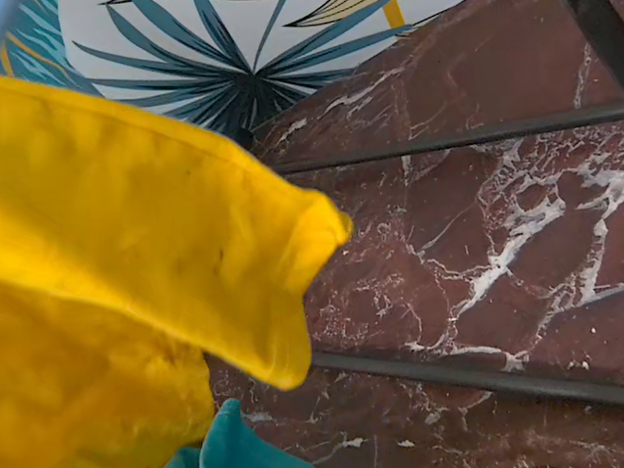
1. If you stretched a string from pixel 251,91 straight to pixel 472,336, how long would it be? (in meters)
approximately 0.479 m
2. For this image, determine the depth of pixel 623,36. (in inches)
approximately 9.1 in
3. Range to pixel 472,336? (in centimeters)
approximately 47.1 cm
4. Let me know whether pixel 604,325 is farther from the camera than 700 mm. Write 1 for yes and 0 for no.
0
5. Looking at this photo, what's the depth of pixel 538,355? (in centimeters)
approximately 42.4 cm
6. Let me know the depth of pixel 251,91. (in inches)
approximately 32.7 in
